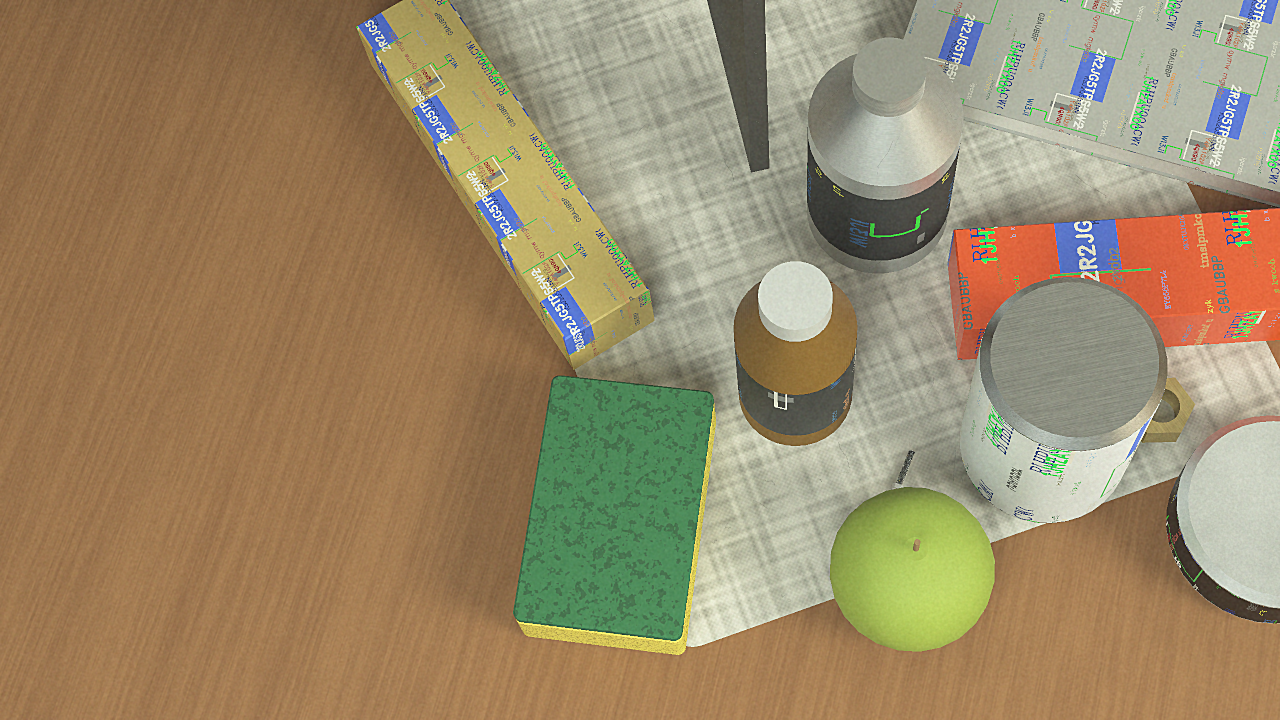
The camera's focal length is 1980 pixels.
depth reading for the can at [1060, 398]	0.78 meters.
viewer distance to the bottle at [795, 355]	0.81 meters.
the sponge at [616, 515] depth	0.85 meters.
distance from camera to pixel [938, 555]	0.81 meters.
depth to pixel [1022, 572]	0.87 meters.
